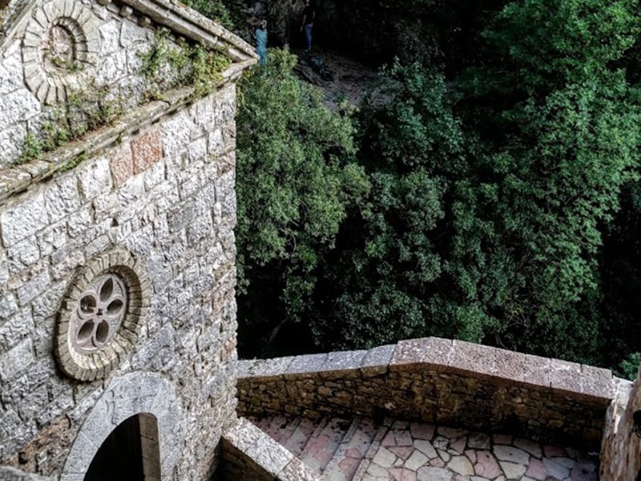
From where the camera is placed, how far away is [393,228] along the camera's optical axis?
13173 mm

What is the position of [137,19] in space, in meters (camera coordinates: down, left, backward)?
(-1.24, 1.03, -4.22)

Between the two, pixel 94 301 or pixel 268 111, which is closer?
pixel 94 301

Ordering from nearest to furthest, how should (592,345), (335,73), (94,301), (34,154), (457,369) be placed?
(34,154) < (94,301) < (457,369) < (592,345) < (335,73)

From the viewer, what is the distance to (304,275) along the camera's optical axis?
44.3ft

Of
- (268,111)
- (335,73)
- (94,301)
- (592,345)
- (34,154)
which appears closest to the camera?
(34,154)

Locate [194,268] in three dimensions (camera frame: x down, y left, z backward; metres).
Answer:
(0.20, 0.92, -5.46)

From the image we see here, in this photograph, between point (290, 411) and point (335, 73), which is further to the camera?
point (335, 73)

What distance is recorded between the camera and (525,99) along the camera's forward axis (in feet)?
46.1

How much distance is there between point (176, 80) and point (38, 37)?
1.12 metres

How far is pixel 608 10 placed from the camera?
12.2m

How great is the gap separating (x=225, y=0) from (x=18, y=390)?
11.3 m

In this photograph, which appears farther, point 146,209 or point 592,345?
point 592,345

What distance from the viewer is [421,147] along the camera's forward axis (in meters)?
13.4

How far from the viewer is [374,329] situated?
13.1 meters

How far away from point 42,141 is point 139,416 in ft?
8.41

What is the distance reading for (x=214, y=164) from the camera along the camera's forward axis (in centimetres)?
532

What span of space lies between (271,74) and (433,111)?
3.36 m

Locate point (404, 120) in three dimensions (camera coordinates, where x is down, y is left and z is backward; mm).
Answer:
(-2149, -1500, -13592)

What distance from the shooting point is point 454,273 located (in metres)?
13.2

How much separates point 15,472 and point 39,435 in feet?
7.55

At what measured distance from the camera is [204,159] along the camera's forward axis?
520 centimetres

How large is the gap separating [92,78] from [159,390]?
240cm
